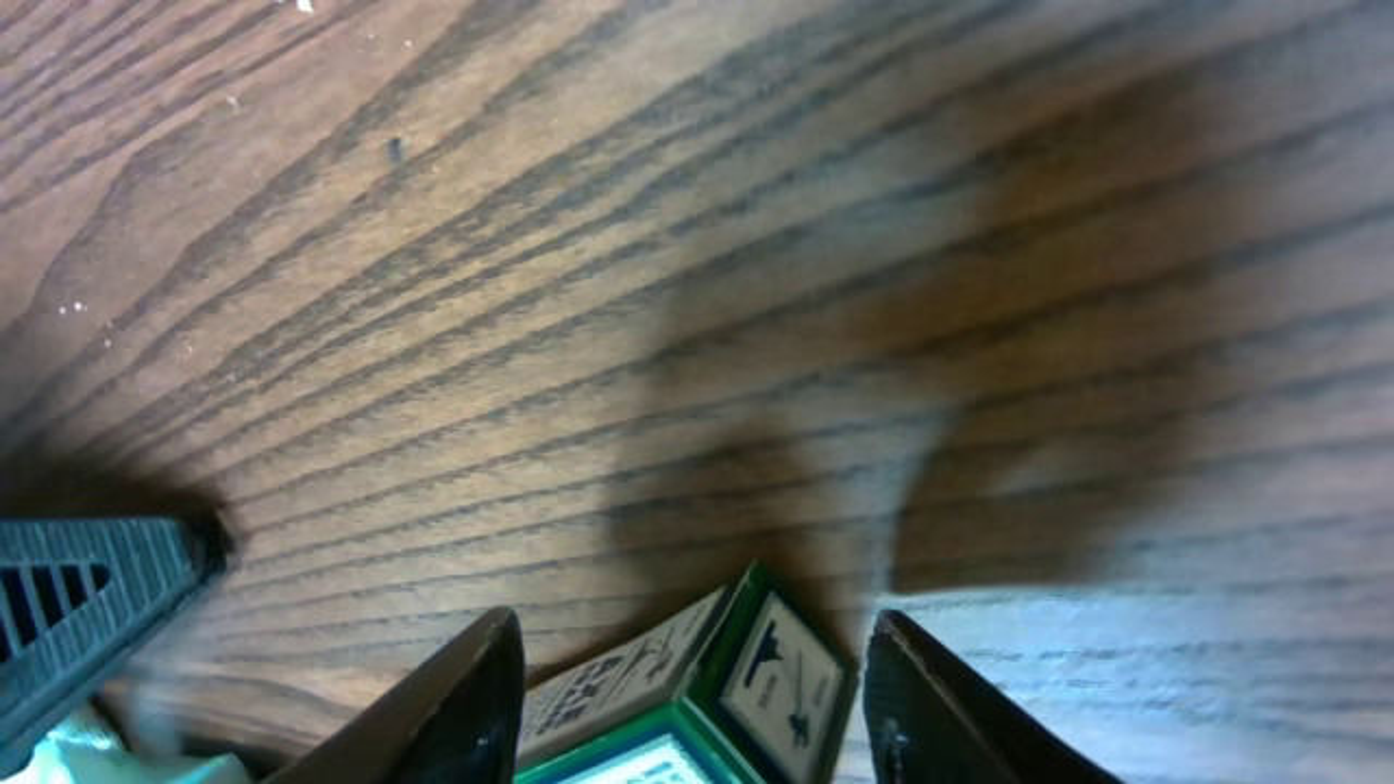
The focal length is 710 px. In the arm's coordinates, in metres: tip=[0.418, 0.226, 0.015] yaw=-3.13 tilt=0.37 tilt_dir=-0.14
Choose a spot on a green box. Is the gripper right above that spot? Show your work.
Green box: at (713, 704)
Spot straight below the gripper: (689, 648)
Error right in the image ≈ 0.006 m
Error up in the image ≈ 0.000 m
Image right, in the arm's axes = (cos(yaw), sin(yaw)) = (cos(-3.13), sin(-3.13)) = (-1.000, -0.012)
Image up, in the arm's axes = (-sin(yaw), cos(yaw)) = (0.012, -1.000)
Move = error right × image right + error up × image up = 0.006 × (-1.000, -0.012) + 0.000 × (0.012, -1.000) = (-0.006, 0.000) m
Goal = tip + move = (0.418, 0.226) + (-0.006, 0.000) = (0.412, 0.226) m
Distance to move = √((-0.006)² + 0.000²) = 0.006 m
Lined up (within 0.02 m)? 0.006 < 0.02, so yes
